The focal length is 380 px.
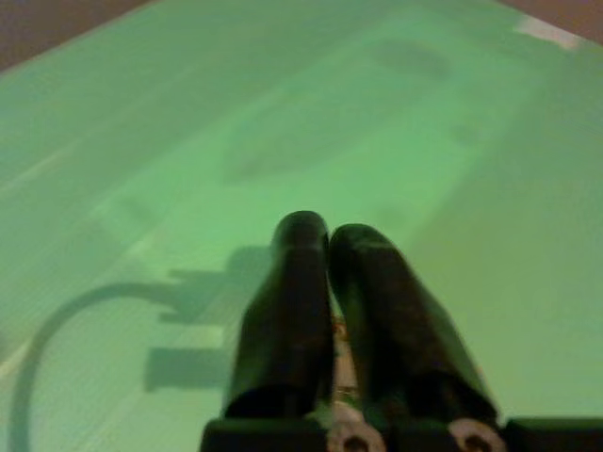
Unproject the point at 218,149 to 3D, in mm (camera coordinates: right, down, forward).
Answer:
(-39, -34, 178)

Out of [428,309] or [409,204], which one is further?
[409,204]

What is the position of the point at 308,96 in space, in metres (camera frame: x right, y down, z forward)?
(0.004, -0.066, 0.202)

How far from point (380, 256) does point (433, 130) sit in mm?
142

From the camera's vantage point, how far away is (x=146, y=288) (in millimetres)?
141

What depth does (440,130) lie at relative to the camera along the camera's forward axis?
0.20 meters

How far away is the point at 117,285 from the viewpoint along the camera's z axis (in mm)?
142

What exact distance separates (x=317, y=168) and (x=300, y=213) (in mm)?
77

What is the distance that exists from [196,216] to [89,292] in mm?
48

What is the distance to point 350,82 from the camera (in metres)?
0.21

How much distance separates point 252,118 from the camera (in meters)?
0.19

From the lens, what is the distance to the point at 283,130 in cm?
18.8

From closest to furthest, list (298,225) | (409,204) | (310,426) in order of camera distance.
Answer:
(310,426)
(298,225)
(409,204)

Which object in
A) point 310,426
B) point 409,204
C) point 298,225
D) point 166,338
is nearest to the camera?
point 310,426

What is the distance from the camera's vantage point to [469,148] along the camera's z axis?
19.2 centimetres

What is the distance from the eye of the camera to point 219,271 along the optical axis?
14.6cm

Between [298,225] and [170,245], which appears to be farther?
[170,245]

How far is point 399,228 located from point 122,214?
11.5 centimetres

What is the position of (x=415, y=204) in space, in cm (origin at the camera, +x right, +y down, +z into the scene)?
(5.0, -0.7, 16.7)

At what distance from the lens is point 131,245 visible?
0.15m

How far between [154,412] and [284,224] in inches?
3.00

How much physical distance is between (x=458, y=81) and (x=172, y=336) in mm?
202
